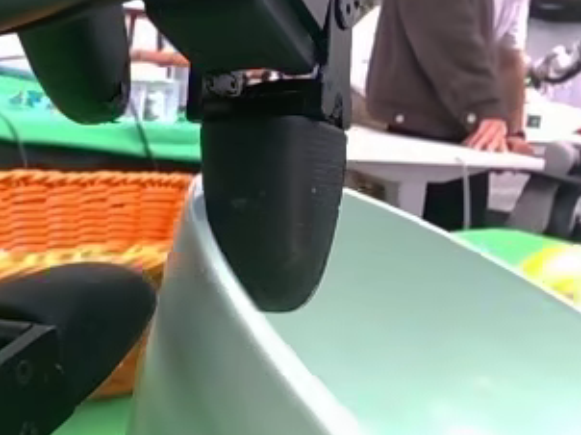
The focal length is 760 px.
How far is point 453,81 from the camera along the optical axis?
1.650 m

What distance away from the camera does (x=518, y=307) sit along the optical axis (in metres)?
0.191

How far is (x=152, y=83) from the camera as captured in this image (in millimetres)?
1087

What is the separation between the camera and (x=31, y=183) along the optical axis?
1.620 feet

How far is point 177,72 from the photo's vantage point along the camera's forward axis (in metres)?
1.206

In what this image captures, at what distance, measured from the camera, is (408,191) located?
55.27 inches

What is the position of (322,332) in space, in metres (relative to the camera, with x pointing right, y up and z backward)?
(0.007, -0.026, -0.174)

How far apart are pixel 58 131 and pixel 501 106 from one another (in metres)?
1.025

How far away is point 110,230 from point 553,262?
0.289 meters

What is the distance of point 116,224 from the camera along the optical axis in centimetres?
52.9

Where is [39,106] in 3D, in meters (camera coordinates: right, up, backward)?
(-0.351, 0.154, -1.029)

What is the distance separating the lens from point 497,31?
1.923m

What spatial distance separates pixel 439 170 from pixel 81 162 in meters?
0.693

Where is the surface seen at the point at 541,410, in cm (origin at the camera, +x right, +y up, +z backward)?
(5.9, -4.6, -18.6)

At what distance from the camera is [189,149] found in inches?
41.54
